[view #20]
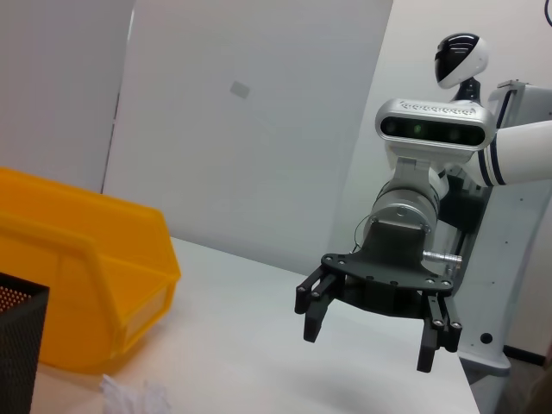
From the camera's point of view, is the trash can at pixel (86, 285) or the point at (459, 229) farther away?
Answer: the point at (459, 229)
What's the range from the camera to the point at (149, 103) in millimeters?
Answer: 892 mm
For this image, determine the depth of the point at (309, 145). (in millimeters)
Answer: 863 mm
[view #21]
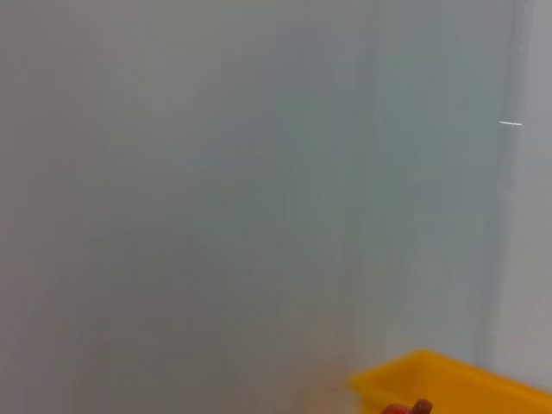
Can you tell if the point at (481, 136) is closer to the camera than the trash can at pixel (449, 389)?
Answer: no
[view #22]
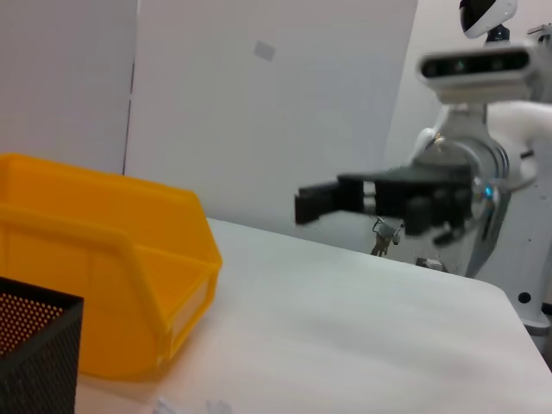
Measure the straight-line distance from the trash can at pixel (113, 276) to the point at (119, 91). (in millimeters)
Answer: 522 mm
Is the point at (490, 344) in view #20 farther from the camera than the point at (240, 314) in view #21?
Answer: yes
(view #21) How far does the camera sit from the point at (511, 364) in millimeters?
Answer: 849 mm
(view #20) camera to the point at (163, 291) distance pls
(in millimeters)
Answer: 508 mm
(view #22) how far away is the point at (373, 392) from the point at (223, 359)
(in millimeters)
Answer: 127 mm
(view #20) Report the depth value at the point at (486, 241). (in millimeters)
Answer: 2003 mm
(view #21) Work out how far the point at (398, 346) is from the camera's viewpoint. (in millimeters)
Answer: 651 mm
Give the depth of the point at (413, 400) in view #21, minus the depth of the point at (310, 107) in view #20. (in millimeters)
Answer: -303 mm
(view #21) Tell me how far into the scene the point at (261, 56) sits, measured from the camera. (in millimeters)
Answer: 416 mm
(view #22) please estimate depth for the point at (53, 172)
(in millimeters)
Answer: 491 mm
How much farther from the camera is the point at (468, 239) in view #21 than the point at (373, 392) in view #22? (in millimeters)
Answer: 334 mm
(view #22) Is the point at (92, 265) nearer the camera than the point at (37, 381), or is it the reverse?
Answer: the point at (37, 381)
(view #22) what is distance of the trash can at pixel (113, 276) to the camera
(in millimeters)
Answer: 358 mm
